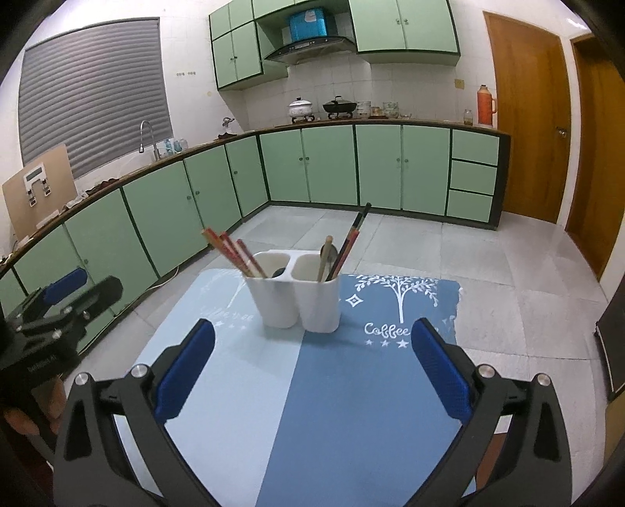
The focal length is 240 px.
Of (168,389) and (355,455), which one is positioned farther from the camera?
(355,455)

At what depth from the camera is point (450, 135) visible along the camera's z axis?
51.72 inches

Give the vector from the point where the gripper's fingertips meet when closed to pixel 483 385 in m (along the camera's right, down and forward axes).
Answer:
(0.058, 0.009, -0.070)

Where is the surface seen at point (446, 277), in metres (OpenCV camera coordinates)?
(0.742, 0.126, 1.192)

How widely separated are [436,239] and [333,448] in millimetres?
1567

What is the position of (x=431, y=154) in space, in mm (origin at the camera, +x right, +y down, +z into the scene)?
(846, -725, 1462)

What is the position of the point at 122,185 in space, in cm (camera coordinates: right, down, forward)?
(-113.6, -41.5, 104.4)

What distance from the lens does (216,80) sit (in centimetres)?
191.1

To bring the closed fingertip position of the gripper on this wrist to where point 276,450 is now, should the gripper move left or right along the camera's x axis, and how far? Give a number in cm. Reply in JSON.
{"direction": "left", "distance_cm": 4.9}

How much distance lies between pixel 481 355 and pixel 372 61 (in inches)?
88.41

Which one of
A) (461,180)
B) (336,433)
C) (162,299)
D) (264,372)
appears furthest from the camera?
(461,180)

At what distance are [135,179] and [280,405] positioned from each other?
4.873 feet

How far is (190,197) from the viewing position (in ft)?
4.92

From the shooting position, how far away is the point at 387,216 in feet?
6.17

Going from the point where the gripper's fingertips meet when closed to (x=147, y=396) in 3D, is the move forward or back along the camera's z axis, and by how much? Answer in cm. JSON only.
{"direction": "back", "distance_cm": 7.4}

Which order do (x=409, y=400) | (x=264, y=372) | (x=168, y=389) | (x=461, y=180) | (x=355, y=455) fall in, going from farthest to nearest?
(x=461, y=180) → (x=264, y=372) → (x=409, y=400) → (x=355, y=455) → (x=168, y=389)

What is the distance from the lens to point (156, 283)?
1.41 metres

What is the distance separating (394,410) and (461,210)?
5.754ft

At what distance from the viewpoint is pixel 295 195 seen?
2211 mm

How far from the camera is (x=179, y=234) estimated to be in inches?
58.46

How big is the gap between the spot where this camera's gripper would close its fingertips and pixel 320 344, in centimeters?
27.3

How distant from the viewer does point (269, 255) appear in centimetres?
40.8

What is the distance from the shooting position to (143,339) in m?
1.03

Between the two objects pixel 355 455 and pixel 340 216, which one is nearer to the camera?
pixel 355 455

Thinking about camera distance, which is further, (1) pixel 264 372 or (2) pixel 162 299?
(2) pixel 162 299

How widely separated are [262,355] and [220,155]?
1754 mm

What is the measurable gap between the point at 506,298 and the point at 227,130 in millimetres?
2804
